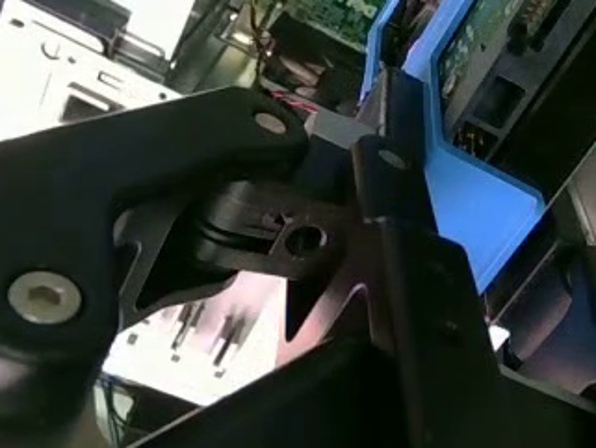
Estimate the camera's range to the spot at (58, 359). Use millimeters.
68
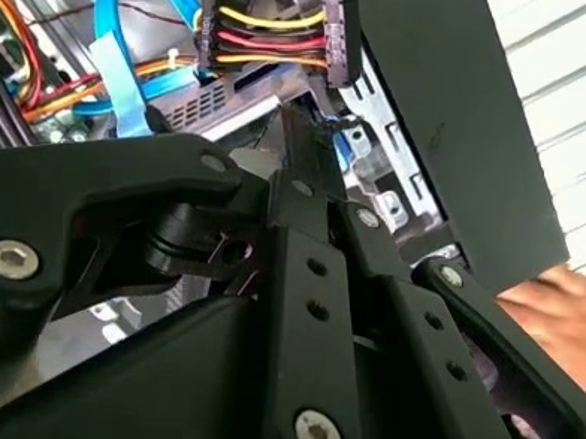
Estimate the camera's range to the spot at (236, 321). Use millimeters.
87
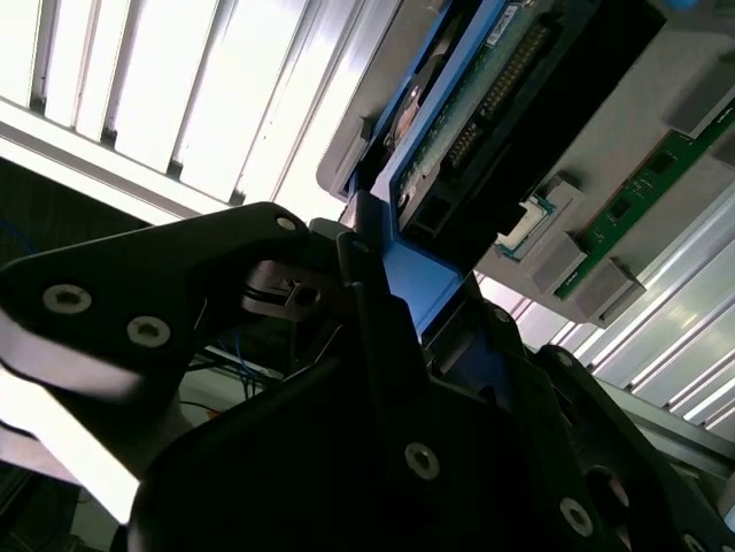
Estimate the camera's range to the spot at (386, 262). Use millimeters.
120
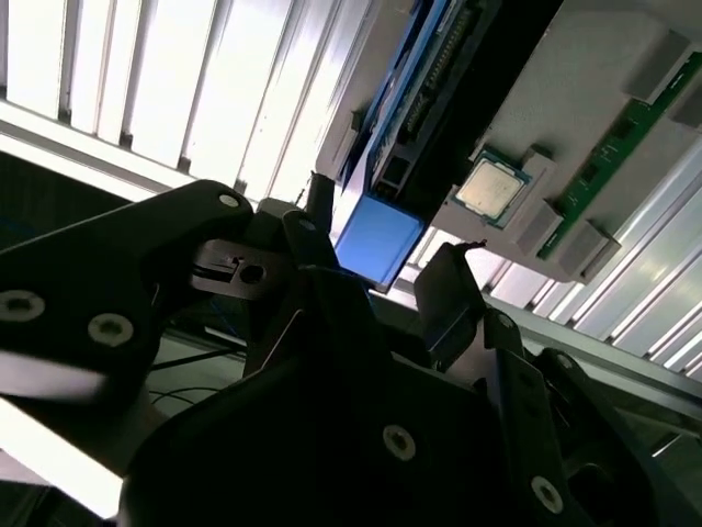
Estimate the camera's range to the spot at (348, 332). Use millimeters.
79
